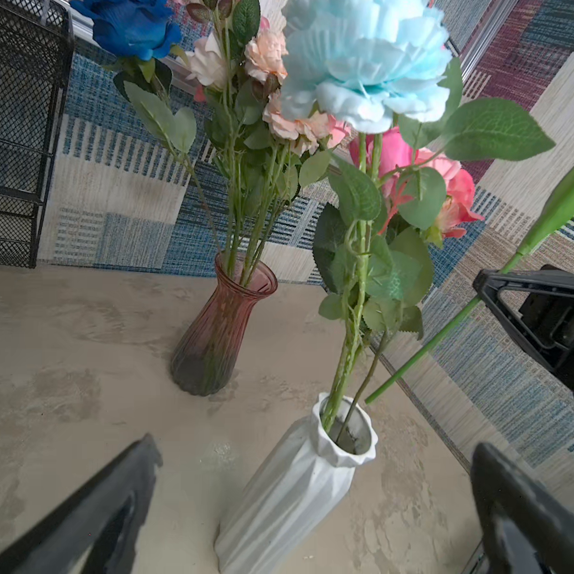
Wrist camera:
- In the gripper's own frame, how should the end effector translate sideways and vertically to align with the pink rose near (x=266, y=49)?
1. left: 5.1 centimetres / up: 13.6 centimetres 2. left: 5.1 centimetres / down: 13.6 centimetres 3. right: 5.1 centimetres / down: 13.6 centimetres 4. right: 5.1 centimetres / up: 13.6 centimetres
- 1.
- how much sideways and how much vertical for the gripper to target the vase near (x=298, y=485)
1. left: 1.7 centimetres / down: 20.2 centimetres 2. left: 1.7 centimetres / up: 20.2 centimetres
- 1.
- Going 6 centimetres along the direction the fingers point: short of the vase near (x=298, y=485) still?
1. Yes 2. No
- 1.
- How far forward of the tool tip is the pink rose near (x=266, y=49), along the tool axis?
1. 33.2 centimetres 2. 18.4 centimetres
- 1.
